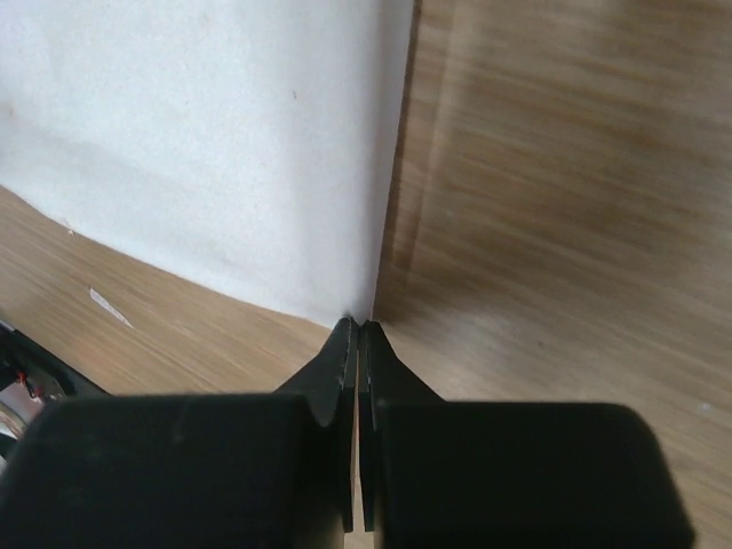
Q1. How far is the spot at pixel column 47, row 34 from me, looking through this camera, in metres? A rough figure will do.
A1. 0.15 metres

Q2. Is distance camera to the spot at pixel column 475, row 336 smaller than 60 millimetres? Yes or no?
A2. no

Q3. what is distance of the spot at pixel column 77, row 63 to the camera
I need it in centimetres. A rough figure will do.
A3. 15 centimetres

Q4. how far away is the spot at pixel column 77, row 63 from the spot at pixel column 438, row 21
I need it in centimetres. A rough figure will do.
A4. 13 centimetres

